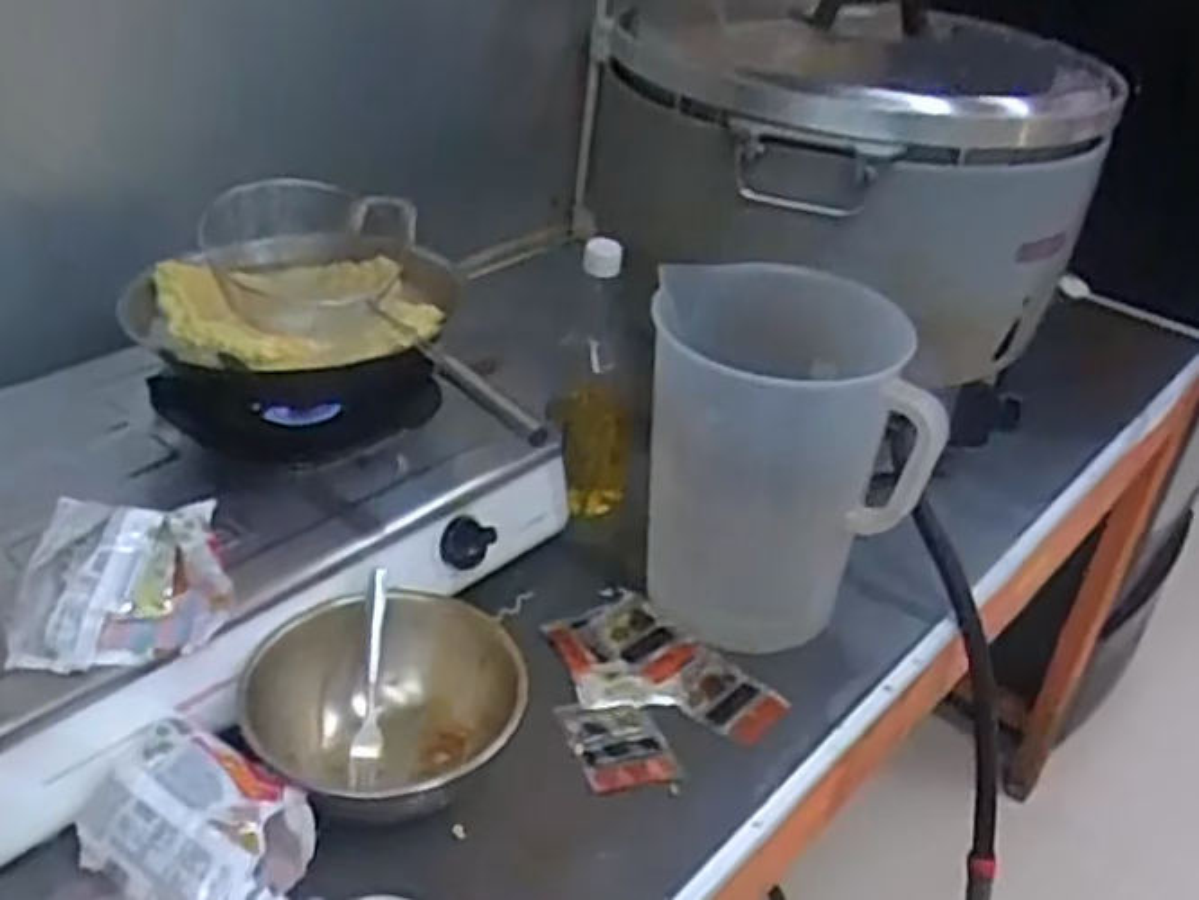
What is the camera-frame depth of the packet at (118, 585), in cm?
78.8
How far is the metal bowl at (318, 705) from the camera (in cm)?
80.4
